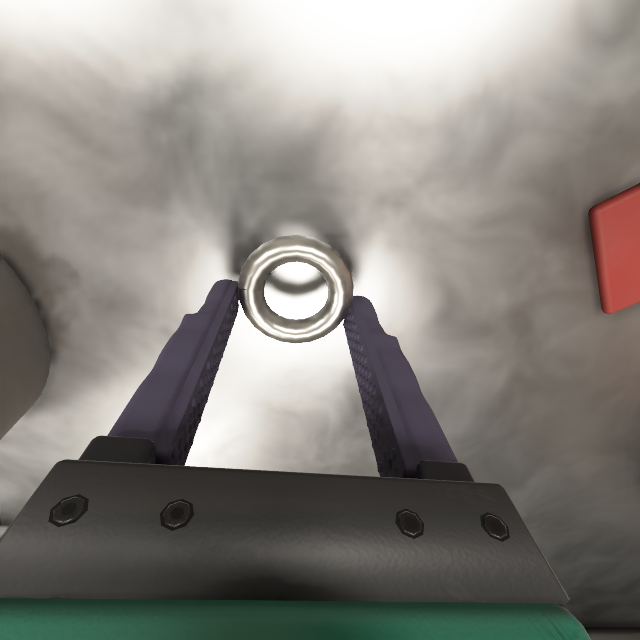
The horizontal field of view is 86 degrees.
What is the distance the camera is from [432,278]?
0.615 feet

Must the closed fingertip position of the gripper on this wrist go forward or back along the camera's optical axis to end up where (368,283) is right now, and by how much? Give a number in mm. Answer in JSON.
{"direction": "forward", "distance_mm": 19}

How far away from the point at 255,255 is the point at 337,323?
0.049 meters

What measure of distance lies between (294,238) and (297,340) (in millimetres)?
49

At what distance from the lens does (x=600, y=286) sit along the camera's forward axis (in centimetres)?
19.2

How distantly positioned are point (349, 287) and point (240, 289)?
49mm

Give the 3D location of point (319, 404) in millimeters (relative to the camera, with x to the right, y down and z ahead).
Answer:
(0, 56, 226)

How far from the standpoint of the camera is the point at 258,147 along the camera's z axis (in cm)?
15.2

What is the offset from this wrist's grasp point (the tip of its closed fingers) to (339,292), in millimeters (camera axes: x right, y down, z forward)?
(22, -4, -14)

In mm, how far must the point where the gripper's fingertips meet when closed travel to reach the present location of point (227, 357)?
64

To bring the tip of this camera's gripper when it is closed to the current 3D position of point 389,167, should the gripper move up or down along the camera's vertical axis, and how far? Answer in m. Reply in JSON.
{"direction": "up", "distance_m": 0.064}

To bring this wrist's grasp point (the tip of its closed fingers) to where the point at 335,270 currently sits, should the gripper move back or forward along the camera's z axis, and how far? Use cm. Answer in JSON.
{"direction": "back", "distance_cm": 1.9}

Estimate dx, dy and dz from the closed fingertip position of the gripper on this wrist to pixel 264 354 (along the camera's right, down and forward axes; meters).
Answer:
(-0.020, 0.029, 0.037)

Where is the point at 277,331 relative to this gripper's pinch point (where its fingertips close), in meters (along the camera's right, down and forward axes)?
(-0.007, 0.014, -0.006)

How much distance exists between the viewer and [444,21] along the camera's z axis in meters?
0.135

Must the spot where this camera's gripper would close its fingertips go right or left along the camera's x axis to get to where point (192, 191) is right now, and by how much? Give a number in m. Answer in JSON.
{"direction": "left", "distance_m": 0.047}

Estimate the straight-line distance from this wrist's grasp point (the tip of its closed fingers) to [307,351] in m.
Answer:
0.047

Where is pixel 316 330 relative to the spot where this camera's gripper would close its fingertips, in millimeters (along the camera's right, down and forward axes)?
(11, 13, -6)

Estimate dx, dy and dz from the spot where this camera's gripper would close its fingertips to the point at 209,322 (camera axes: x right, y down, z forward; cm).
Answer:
(-2.6, 0.9, -4.6)

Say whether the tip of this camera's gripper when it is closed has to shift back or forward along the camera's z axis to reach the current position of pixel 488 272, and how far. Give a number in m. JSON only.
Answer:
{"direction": "forward", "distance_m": 0.020}
